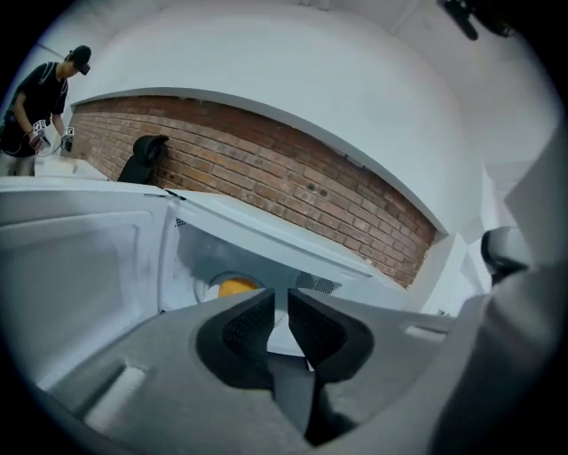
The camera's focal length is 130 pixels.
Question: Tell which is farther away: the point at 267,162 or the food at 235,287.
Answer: The point at 267,162

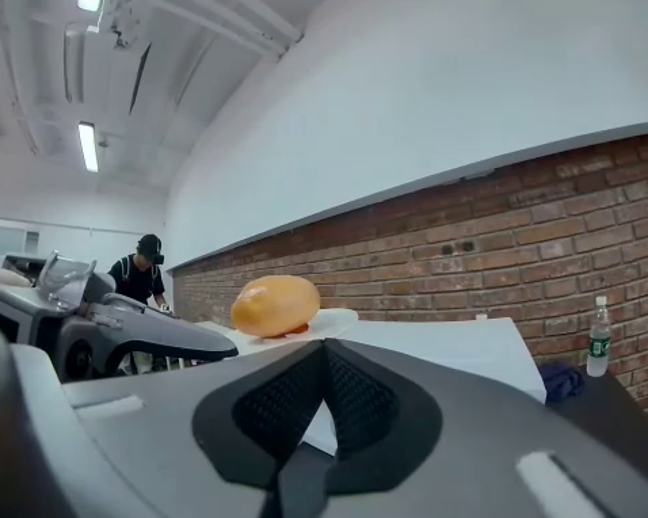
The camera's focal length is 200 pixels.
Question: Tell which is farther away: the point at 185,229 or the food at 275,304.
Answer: The point at 185,229

